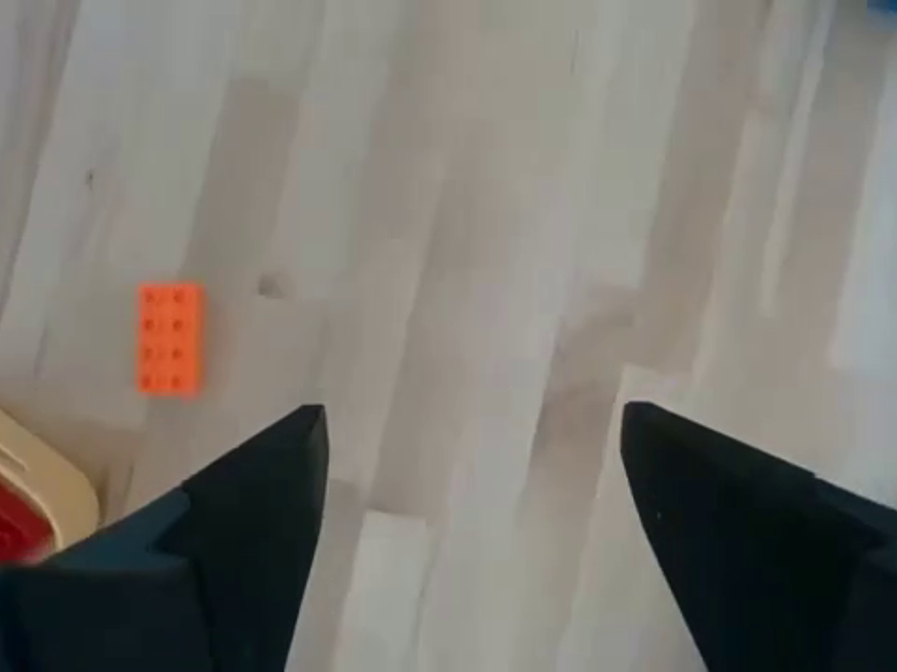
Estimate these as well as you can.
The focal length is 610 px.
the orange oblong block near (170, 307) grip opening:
3.5 cm
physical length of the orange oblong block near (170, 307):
6.3 cm
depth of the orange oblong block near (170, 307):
34.5 cm
